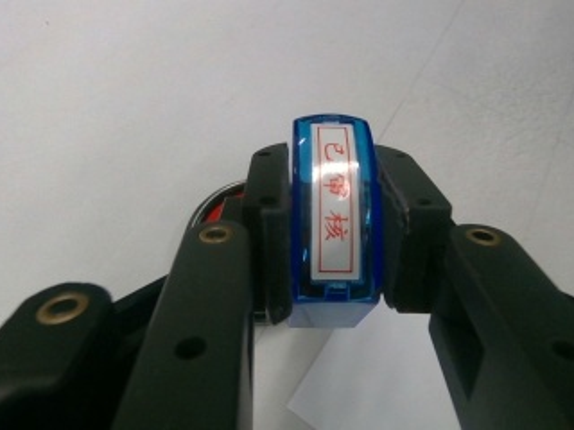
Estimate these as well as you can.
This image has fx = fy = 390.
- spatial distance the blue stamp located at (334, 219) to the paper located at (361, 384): 10.3 cm
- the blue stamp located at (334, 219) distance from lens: 9.1 cm
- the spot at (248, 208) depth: 8.4 cm
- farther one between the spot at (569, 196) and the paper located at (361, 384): the spot at (569, 196)
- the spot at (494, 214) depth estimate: 20.1 cm
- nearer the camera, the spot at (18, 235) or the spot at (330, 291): the spot at (330, 291)
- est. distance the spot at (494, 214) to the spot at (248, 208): 16.6 cm
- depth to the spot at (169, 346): 5.4 cm
